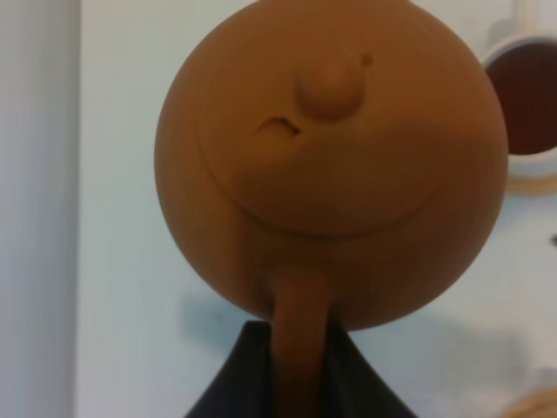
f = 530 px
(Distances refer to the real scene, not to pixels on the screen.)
Prompt: Distance between the spot at (516, 158) and the spot at (48, 325) please
Response: 36.5 centimetres

Prompt: Not the pixel distance, the real one: how far is the spot at (112, 195) from the spot at (117, 109)?
Response: 6.5 centimetres

Prompt: Estimate the distance between the camera and the spot at (117, 109).
Response: 40.3 centimetres

Prompt: Farther one, the spot at (48, 325) or the spot at (509, 362)?
Response: The spot at (48, 325)

Prompt: Which is further off, the spot at (147, 313) or the spot at (520, 51)?
Response: The spot at (147, 313)

Prompt: Checking: how far is the spot at (516, 158) from my camera right now?
Response: 21.5 centimetres

Prompt: distance camera the spot at (112, 195)
Response: 39.9 centimetres

